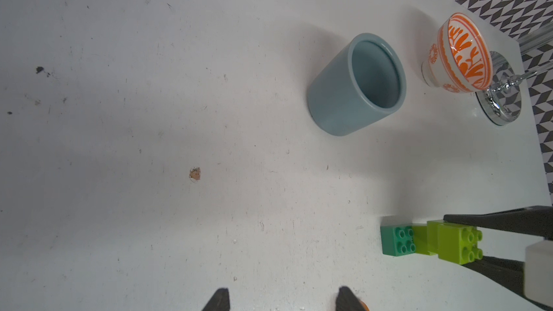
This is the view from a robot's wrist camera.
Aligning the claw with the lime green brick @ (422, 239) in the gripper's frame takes 7.0 in to the right and 4.0 in down.
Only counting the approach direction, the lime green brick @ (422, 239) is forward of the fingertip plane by 5.4 in.
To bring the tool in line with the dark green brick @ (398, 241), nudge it right.
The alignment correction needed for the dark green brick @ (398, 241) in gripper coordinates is 5.9 in to the right and 4.1 in down.
